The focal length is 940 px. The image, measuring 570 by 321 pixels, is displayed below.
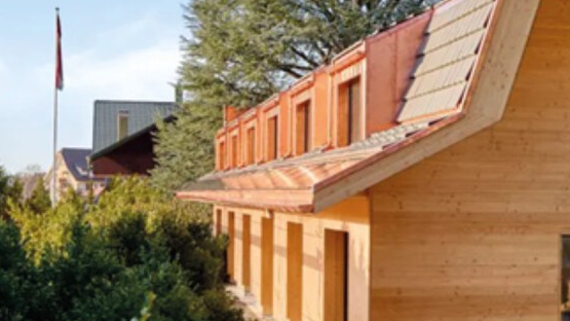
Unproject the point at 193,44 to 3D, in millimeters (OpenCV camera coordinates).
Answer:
(-3454, -4446, 37019)

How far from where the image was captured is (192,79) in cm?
3606

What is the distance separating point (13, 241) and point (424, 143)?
17.0ft

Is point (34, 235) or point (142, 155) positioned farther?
point (142, 155)

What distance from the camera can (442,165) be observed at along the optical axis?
11.6 meters

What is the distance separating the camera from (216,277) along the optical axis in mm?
14433

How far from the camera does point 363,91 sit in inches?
536

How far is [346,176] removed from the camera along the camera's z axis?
32.8ft

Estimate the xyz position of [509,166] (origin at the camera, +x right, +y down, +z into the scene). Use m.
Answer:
(2.85, 0.07, 11.74)

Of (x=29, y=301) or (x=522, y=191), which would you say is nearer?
(x=29, y=301)

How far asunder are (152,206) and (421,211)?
618 cm

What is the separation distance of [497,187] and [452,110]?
1.54 meters

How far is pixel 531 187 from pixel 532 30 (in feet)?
6.67

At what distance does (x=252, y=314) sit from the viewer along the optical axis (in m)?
19.9

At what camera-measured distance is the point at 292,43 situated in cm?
3357

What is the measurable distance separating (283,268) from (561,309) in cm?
620

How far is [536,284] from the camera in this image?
11.7m

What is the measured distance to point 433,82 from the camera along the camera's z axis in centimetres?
1228

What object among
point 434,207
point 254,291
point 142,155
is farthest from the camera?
point 142,155

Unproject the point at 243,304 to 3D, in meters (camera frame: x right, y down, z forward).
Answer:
(-0.89, 3.19, 21.40)

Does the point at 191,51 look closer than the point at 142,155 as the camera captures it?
Yes

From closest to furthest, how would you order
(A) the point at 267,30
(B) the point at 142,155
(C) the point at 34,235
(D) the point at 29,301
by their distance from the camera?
(D) the point at 29,301 → (C) the point at 34,235 → (A) the point at 267,30 → (B) the point at 142,155

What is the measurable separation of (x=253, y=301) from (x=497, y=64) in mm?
12307
